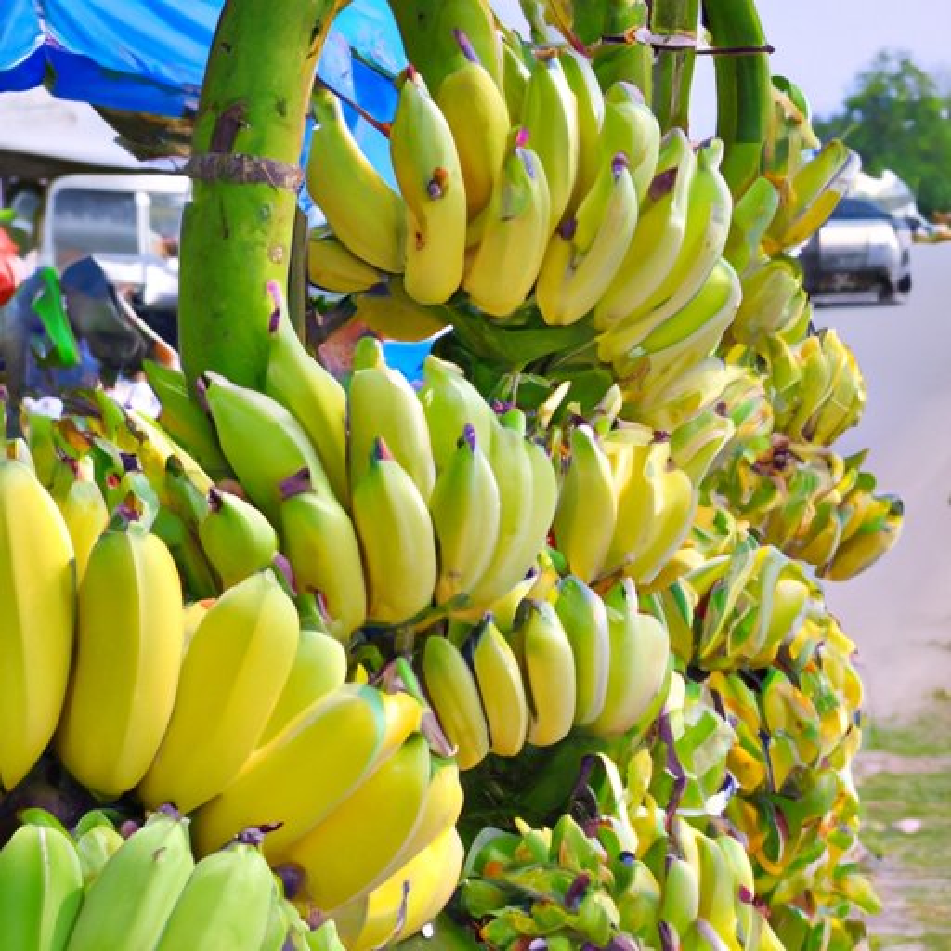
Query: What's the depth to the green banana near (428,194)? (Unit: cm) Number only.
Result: 149
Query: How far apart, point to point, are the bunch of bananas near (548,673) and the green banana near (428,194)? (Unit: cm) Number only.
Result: 30
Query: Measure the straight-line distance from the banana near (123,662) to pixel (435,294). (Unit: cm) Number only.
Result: 45
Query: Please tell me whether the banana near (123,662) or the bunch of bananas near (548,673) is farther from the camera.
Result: bunch of bananas
